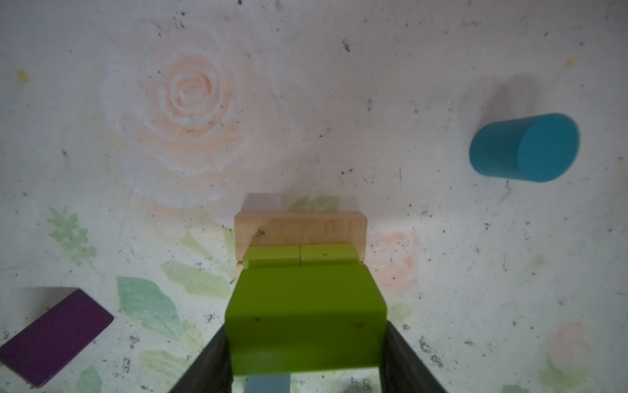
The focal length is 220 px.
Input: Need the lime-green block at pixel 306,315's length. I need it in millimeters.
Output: Around 59 millimeters long.
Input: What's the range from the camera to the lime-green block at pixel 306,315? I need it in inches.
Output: It's about 3.1 inches away.
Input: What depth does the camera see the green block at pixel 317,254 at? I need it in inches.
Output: Depth: 4.5 inches.
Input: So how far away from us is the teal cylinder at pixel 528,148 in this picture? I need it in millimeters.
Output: The camera is 103 millimeters from the teal cylinder at pixel 528,148.
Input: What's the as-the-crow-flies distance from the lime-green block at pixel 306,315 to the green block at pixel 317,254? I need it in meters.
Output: Looks like 0.037 meters.
